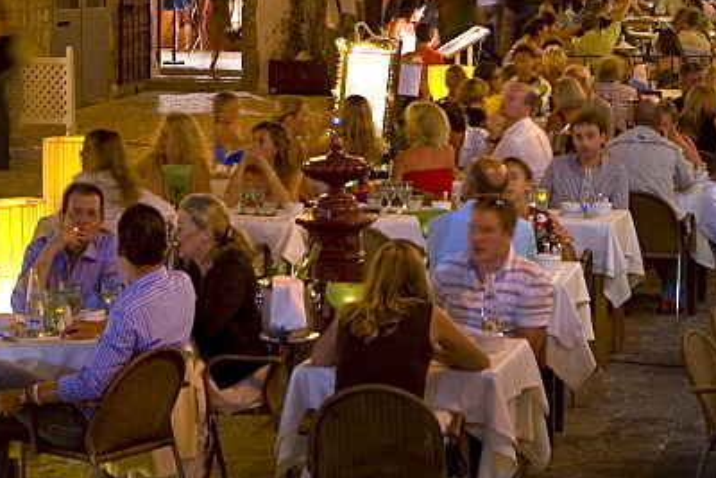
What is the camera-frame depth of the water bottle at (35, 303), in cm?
812.1
